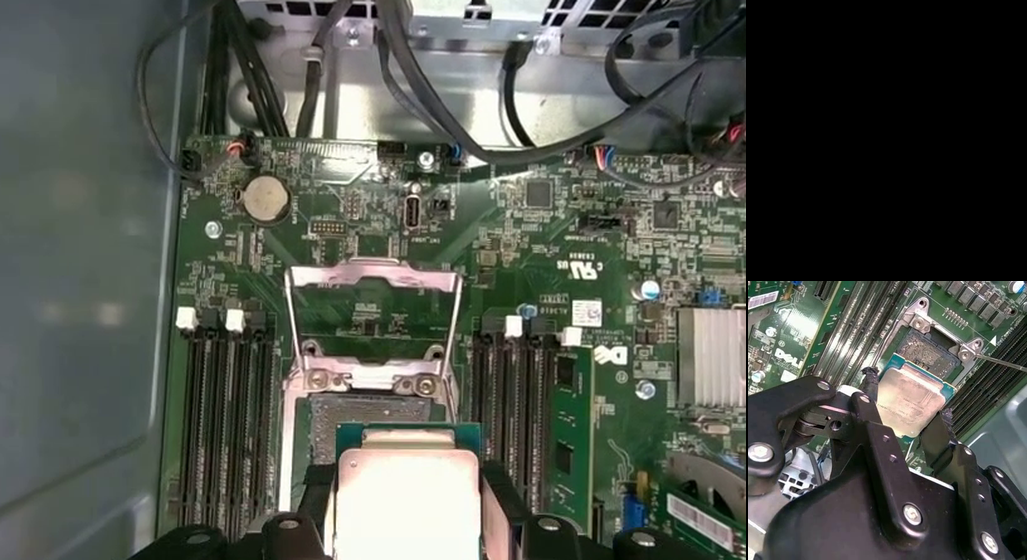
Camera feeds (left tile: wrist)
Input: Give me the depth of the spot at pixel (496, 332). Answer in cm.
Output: ~21.1 cm.
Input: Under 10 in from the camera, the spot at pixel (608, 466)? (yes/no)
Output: Yes.
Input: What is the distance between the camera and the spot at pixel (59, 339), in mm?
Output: ~149 mm.
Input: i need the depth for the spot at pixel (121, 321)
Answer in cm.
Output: ~18.5 cm.
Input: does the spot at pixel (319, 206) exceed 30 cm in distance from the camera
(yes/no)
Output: No.
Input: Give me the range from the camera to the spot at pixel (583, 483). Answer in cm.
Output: ~18.6 cm.
